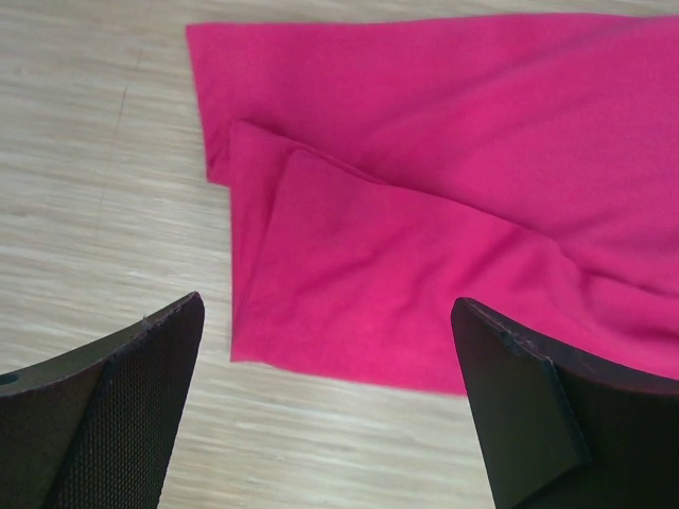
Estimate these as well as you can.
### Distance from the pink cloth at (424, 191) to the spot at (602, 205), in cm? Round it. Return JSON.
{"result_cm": 11}

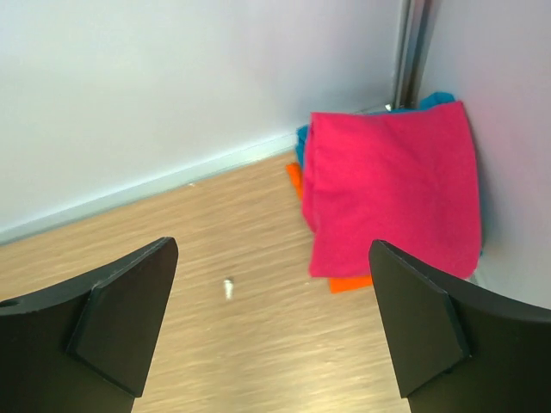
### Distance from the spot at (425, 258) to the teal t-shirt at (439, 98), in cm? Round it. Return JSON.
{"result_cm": 20}

